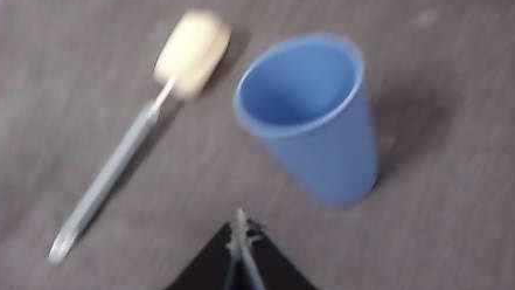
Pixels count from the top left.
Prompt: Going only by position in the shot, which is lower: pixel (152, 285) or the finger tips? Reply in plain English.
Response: In the shot, pixel (152, 285) appears lower than the finger tips.

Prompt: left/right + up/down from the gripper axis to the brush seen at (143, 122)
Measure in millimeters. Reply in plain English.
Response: It's 95 mm left and 104 mm down.

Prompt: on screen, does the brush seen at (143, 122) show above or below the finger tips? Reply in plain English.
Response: In the camera image, the brush seen at (143, 122) is above the finger tips.

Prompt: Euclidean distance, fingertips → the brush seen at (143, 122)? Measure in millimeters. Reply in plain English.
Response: 399 mm in a straight line.

